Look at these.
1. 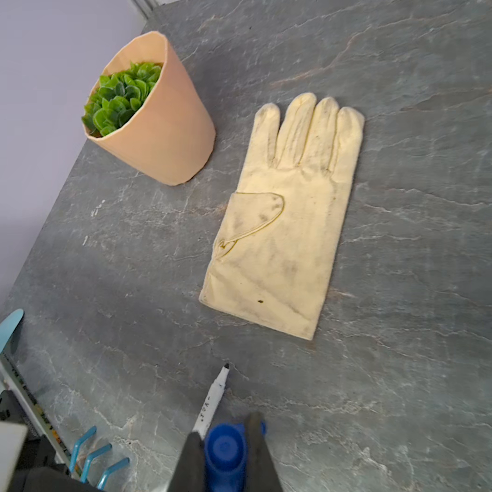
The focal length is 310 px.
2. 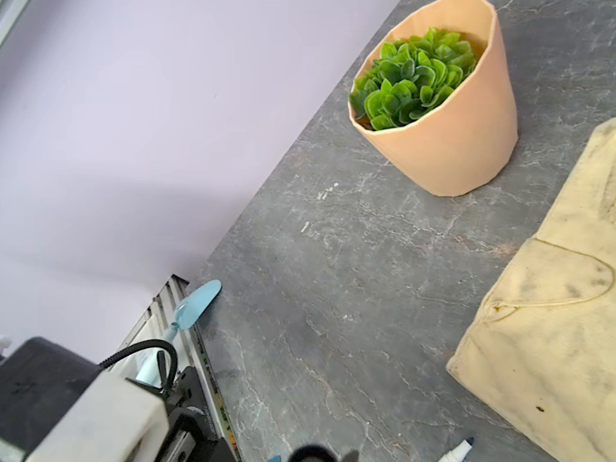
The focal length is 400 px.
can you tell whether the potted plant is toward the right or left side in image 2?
Right
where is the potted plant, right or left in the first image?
Left
